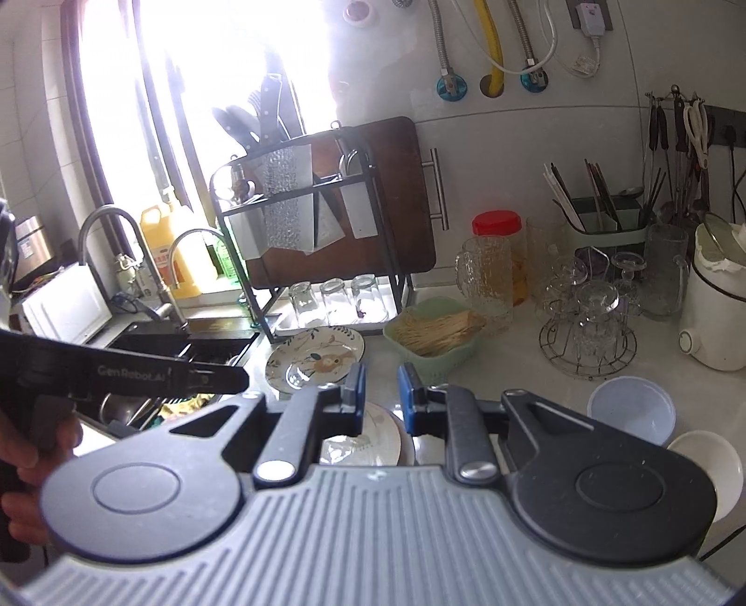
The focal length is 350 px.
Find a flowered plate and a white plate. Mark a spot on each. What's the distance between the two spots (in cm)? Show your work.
Flowered plate: at (317, 356), depth: about 61.5 cm
White plate: at (376, 447), depth: about 40.2 cm
Gap across the image: about 13.2 cm
Depth gap = 61.5 - 40.2 = 21.3 cm
Distance = sqrt(gap across the image^2 + depth gap^2) = sqrt(13.2^2 + 21.3^2) = 25.1 cm
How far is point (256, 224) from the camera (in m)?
0.59
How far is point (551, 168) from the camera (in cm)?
51.6
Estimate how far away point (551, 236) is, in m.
0.55
